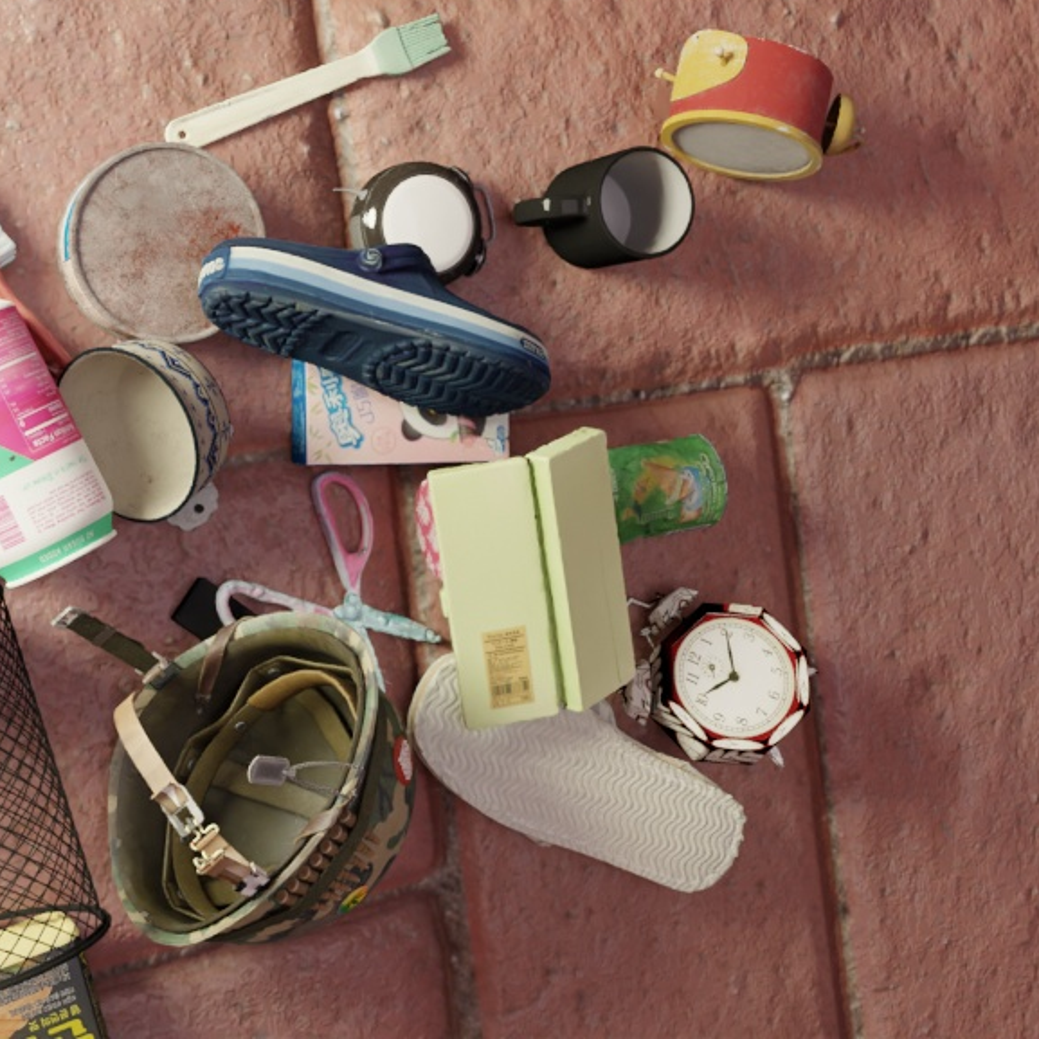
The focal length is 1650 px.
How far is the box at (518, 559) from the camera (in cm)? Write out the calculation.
Edge pixels: (516, 458), (550, 717)
Real size across the view ≈ 17.5 cm
Size in the image = √((550 − 516)² + (717 − 458)²) = 261 px
Depth = focal length × real size / size in the image = 1650 × 17.5 / 261 = 110.6 cm
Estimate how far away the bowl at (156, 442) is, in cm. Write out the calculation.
Edge pixels: (90, 348), (167, 520)
Real size across the view ≈ 12.0 cm
Size in the image = √((167 − 90)² + (520 − 348)²) = 188 px
Depth = focal length × real size / size in the image = 1650 × 12.0 / 188 = 105.3 cm
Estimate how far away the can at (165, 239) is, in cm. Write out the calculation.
Edge pixels: (58, 235), (264, 234)
Real size across the view ≈ 13.5 cm
Size in the image = √((264 − 58)² + (235 − 234)²) = 206 px
Depth = focal length × real size / size in the image = 1650 × 13.5 / 206 = 108.1 cm
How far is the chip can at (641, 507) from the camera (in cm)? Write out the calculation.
Edge pixels: (417, 530), (727, 475)
Real size across the view ≈ 22.3 cm
Size in the image = √((727 − 417)² + (530 − 475)²) = 315 px
Depth = focal length × real size / size in the image = 1650 × 22.3 / 315 = 116.8 cm
